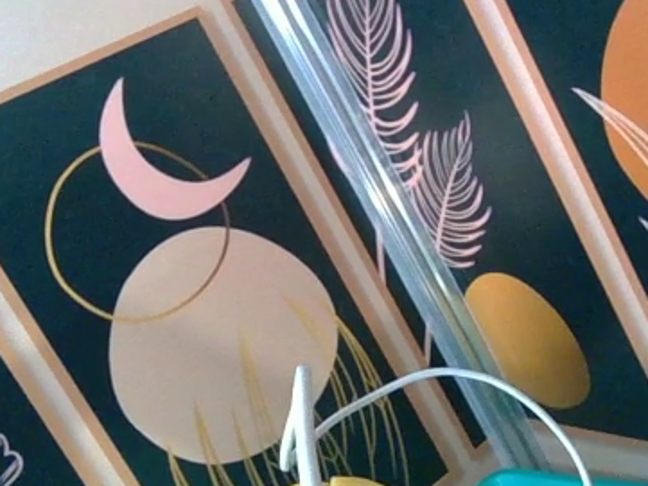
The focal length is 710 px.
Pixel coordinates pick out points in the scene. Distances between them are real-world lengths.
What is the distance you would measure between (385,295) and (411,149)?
17.9 cm

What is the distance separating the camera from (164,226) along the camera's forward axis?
2.441ft

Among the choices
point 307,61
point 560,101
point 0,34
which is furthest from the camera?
point 307,61

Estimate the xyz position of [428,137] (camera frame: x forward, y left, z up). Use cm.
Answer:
(74.5, -10.8, 11.0)

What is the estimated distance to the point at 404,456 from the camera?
842 mm

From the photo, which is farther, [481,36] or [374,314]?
[374,314]

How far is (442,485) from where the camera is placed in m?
0.860

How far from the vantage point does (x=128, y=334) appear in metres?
0.719

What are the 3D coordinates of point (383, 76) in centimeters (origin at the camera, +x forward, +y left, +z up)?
(75.3, -6.2, 17.6)

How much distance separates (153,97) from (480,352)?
0.481 metres

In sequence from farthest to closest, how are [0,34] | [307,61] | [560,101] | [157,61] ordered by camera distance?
[307,61]
[157,61]
[0,34]
[560,101]

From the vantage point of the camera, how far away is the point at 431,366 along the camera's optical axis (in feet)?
2.845

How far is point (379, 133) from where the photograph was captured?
813 mm

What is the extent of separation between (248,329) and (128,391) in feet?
0.469

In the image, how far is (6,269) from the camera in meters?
0.673

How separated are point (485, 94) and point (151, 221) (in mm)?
357

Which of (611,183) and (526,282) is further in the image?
(526,282)

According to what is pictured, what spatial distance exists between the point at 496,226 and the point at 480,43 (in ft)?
0.641

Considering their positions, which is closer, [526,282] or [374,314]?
[526,282]

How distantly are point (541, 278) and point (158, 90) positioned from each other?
44.2 cm

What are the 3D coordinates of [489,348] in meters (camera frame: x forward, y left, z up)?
(0.861, -0.200, -0.129)

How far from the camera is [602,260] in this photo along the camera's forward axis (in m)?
0.638

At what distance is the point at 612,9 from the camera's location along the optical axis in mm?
504
